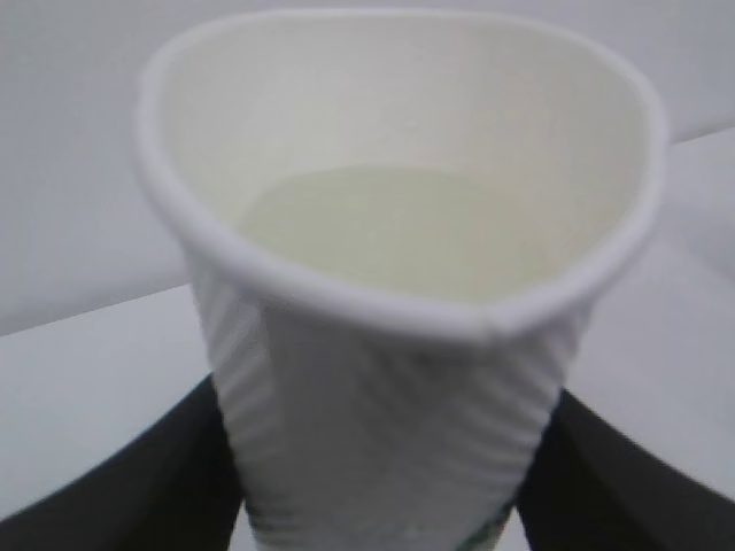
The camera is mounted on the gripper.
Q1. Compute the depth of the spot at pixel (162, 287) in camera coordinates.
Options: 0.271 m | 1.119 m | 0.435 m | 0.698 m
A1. 0.435 m

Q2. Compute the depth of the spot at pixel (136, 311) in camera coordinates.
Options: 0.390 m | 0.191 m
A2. 0.390 m

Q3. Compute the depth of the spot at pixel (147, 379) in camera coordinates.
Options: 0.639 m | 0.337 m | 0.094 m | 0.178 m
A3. 0.337 m

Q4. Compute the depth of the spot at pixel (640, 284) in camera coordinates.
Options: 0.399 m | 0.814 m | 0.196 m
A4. 0.399 m

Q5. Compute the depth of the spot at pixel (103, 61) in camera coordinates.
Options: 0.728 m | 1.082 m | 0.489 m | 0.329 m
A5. 0.329 m

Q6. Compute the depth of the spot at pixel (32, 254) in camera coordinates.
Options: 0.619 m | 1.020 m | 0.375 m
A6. 0.375 m

